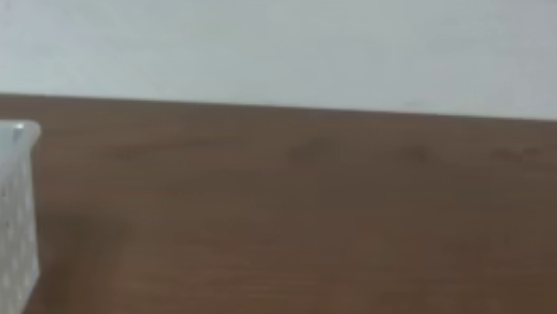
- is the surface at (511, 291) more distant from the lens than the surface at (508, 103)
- no
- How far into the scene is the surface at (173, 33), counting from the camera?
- 59.8 centimetres
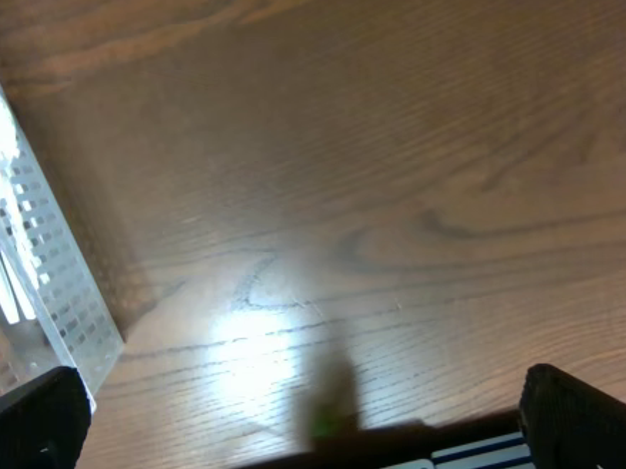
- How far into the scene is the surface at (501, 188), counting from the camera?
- 37.6 centimetres
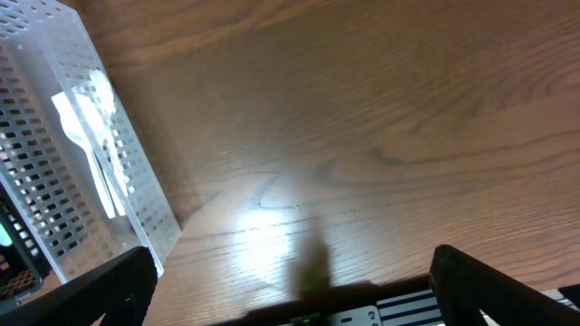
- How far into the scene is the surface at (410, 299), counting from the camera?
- 40.2 centimetres
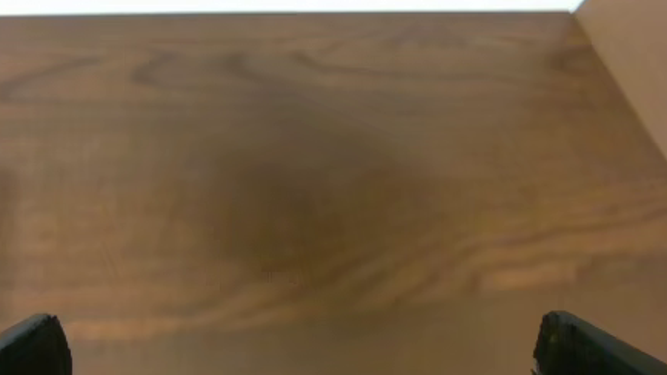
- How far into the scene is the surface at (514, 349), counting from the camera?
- 42.6 centimetres
